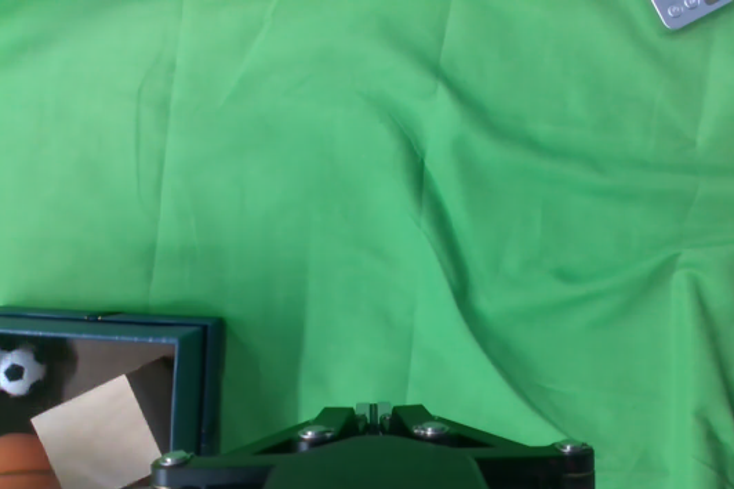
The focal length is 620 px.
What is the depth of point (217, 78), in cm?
42.4
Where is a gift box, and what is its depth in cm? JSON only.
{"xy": [57, 375], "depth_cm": 41.8}
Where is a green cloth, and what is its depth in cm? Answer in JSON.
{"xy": [478, 195], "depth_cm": 42.2}
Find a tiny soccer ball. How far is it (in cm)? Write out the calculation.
Pixel: (17, 372)
Edge pixels: (15, 350), (15, 395)
Size in the image = 395 - 350 = 45 px
Physical size ≈ 2.8 cm
Depth = focal length * physical size / size in the image = 620 * 2.8 / 45 = 38.6 cm
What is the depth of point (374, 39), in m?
0.424
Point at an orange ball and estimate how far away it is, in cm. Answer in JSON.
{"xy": [4, 470], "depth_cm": 35.5}
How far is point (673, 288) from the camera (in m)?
0.419
